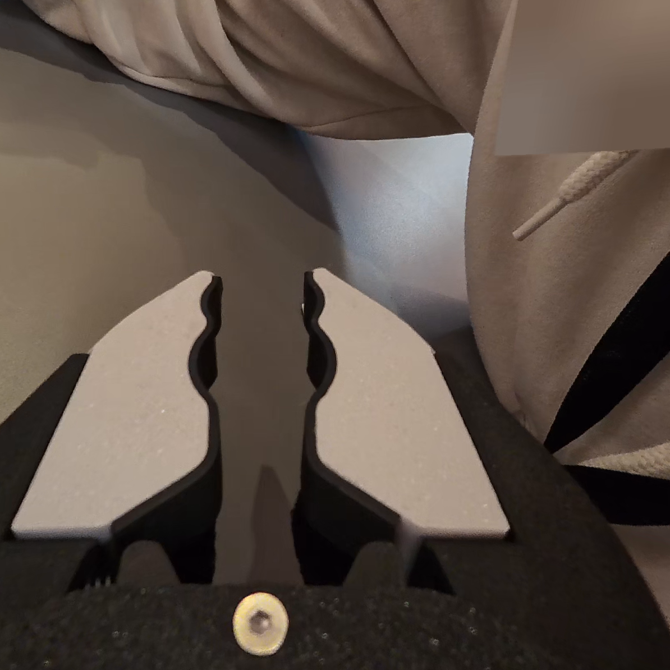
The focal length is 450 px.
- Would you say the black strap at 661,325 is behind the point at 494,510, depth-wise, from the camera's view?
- Yes.
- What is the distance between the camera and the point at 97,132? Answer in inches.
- 9.5 in.
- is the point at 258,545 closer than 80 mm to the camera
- No.
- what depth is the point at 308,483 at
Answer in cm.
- 7.5 cm.
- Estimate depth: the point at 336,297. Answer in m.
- 0.113 m.
